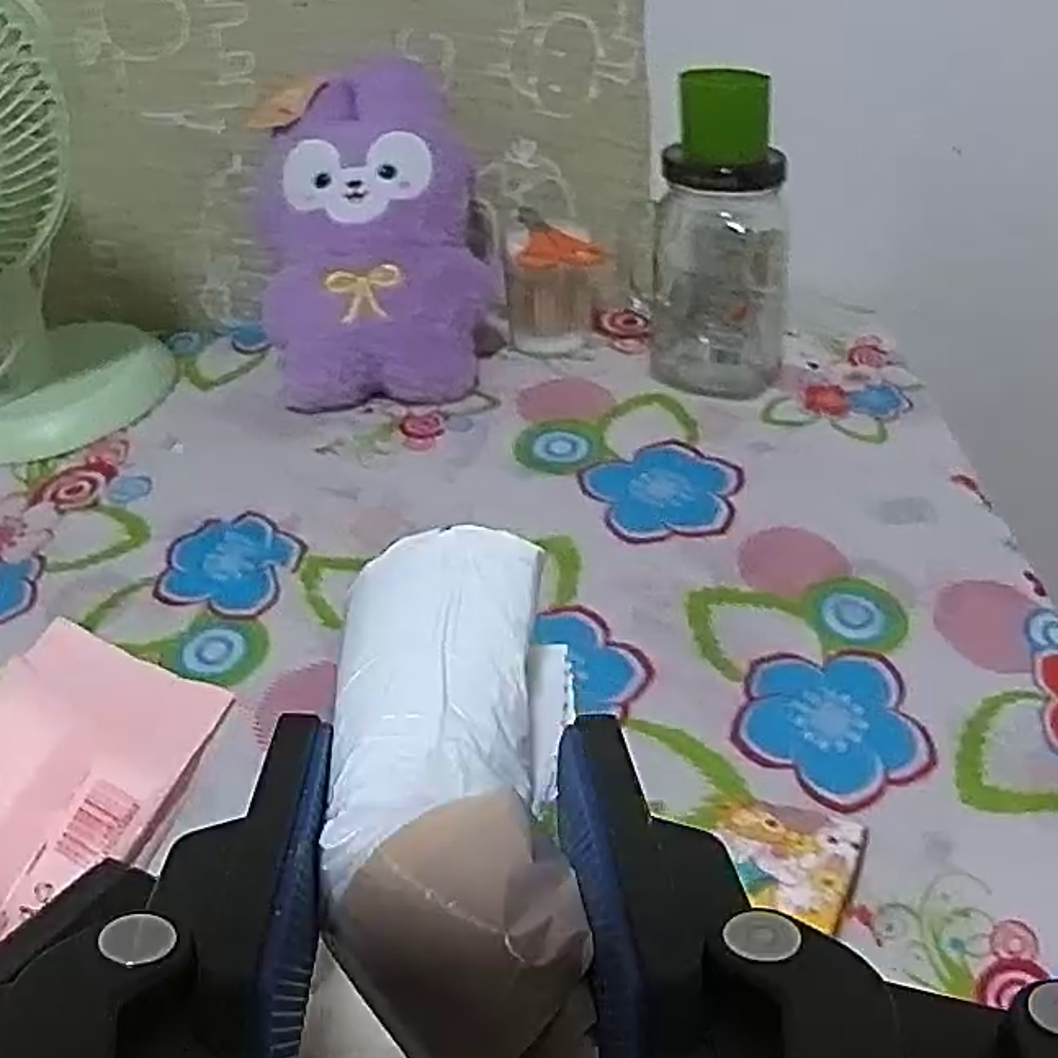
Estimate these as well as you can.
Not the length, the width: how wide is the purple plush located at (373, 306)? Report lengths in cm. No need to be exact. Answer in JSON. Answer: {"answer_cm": 12}
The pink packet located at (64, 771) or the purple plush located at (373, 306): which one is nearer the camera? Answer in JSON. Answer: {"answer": "pink packet"}
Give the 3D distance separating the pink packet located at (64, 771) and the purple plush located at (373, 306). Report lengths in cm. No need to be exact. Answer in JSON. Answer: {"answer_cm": 47}
